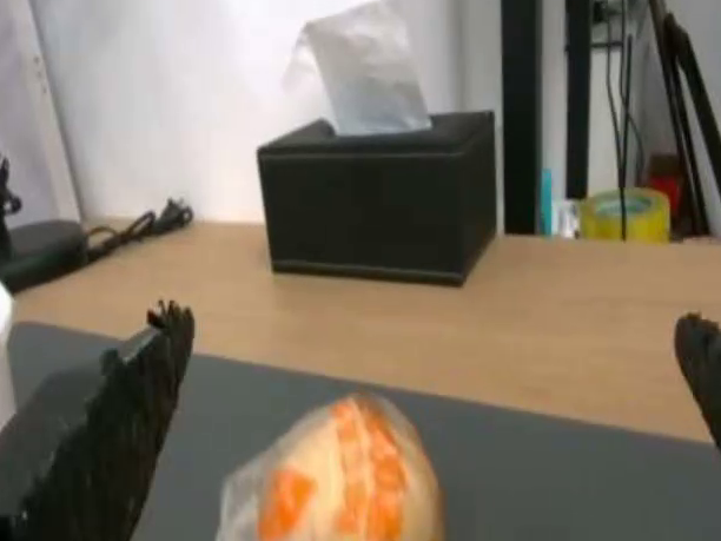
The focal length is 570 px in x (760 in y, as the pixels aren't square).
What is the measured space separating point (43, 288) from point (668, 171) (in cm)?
235.8

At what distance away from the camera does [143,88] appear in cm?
78.1

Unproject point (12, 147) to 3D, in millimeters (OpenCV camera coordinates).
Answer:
(-510, -133, 870)

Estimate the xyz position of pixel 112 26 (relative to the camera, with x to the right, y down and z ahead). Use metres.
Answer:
(-0.323, -0.238, 0.778)

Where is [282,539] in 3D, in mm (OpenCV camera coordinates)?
(-32, 82, 229)

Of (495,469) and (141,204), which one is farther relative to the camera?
(141,204)

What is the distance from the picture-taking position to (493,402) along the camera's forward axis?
349 mm

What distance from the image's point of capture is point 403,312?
0.47 m

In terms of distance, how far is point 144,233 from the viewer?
2.429 feet

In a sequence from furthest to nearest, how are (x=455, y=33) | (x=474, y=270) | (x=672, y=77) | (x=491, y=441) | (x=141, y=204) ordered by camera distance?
(x=672, y=77), (x=141, y=204), (x=455, y=33), (x=474, y=270), (x=491, y=441)

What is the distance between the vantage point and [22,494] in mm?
73

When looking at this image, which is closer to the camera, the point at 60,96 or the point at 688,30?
the point at 60,96

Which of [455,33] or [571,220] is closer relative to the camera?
[455,33]

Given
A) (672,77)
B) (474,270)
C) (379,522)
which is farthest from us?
(672,77)

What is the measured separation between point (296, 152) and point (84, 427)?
0.47m

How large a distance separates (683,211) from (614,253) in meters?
1.99

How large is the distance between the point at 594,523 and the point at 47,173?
0.84 m

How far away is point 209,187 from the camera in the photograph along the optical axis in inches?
30.29

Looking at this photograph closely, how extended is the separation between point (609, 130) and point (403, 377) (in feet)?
4.57

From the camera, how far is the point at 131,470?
0.10 meters

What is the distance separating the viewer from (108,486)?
0.295 ft

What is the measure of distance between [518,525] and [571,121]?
39.82 inches

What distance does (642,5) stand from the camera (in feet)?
7.30
